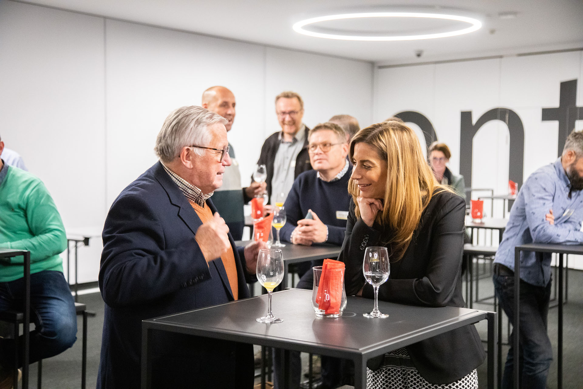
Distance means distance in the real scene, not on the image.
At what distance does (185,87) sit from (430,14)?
2.94 metres

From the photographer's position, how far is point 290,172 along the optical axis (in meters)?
5.13

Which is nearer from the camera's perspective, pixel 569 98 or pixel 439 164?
pixel 439 164

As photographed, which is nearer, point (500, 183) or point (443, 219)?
point (443, 219)

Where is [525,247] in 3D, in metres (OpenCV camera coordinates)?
(1.20, 0.27, 3.11)

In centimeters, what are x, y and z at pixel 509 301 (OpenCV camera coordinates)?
(118, 58, 328)

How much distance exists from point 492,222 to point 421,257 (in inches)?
138

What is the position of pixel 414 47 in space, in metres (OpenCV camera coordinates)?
(1.74, -2.09, 8.60)

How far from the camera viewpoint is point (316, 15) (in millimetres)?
6480

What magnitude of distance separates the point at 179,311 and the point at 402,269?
0.75m

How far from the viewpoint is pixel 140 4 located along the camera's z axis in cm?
596

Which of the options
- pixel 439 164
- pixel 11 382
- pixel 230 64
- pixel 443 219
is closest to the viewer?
pixel 443 219

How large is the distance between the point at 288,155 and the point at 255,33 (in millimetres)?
2859

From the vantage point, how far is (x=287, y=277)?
3059 millimetres

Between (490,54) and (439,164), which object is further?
(490,54)

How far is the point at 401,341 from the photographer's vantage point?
58.2 inches

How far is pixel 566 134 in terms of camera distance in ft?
26.7

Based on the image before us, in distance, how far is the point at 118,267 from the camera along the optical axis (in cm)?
177

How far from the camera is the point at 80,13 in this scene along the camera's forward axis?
6.24m

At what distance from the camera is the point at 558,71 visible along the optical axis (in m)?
8.21

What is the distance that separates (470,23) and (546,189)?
13.8 feet

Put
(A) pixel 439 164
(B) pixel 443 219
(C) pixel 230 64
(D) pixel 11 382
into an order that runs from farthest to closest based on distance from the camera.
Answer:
(C) pixel 230 64 > (A) pixel 439 164 > (D) pixel 11 382 > (B) pixel 443 219

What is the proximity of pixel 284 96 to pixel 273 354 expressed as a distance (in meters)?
2.57
